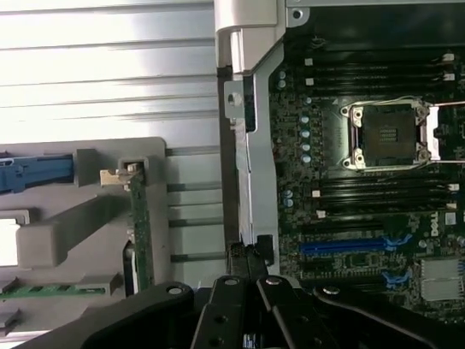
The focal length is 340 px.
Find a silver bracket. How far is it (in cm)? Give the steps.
Pixel: (233, 89)
Edge pixels: (233, 80), (234, 118)
Size in the image = √((234 - 233)² + (118 - 80)²) = 38 px
True size ≈ 2.4 cm
Depth = focal length × true size / size in the image = 340 × 2.4 / 38 = 21.5 cm
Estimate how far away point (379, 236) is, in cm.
36.2
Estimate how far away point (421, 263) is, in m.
0.36
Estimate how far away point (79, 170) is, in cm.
32.9
